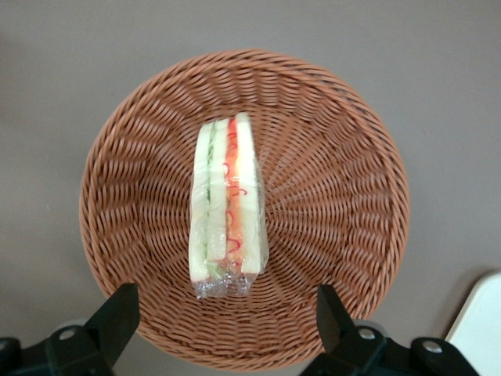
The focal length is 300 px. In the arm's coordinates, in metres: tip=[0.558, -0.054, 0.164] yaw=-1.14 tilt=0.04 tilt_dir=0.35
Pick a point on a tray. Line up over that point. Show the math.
Tray: pixel (481, 329)
Going straight down, the gripper lands at: (233, 266)
Error right in the picture ≈ 0.271 m
Error up in the picture ≈ -0.128 m
Picture right, in the arm's axes = (cos(yaw), sin(yaw)) = (cos(-1.14), sin(-1.14)) = (0.418, -0.909)
Picture up, in the arm's axes = (-sin(yaw), cos(yaw)) = (0.909, 0.418)
Move = error right · picture right + error up · picture up = 0.271 · (0.418, -0.909) + (-0.128) · (0.909, 0.418) = (-0.003, -0.300) m
New position = tip + move = (0.558, -0.054) + (-0.003, -0.300) = (0.555, -0.354) m
Distance to move = √((-0.003)² + (-0.300)²) = 0.300 m
Lined up before the move (within 0.02 m)? 0.300 ≥ 0.02, so no
